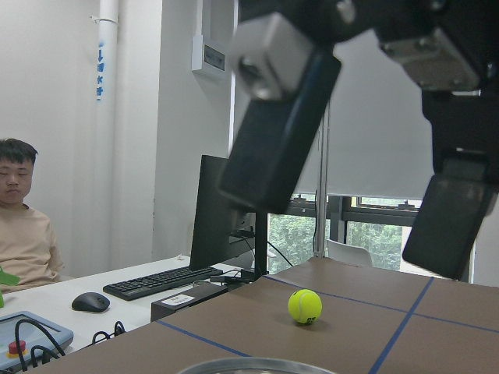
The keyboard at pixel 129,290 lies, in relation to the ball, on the left side of it in the image.
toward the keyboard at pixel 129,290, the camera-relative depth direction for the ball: farther
